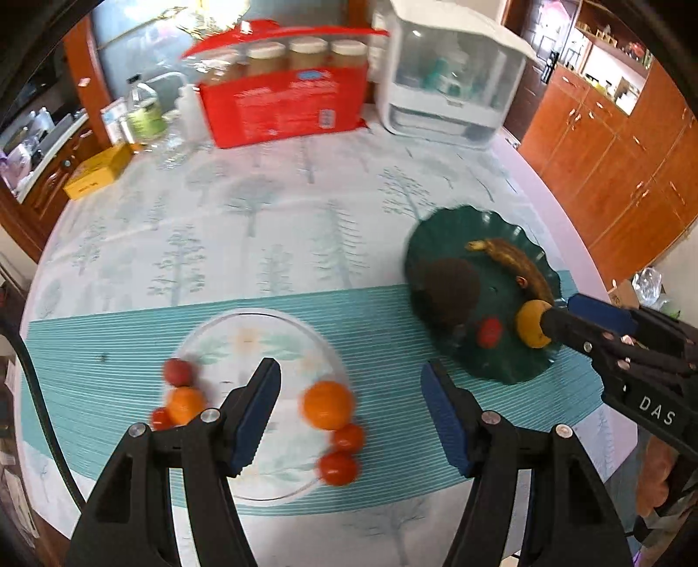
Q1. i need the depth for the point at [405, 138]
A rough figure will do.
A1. 46 cm

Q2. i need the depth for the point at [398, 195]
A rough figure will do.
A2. 37 cm

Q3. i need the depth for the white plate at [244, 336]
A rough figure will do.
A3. 26 cm

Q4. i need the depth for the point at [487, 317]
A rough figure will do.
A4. 26 cm

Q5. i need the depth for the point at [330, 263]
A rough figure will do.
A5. 31 cm

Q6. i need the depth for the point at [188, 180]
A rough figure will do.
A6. 37 cm

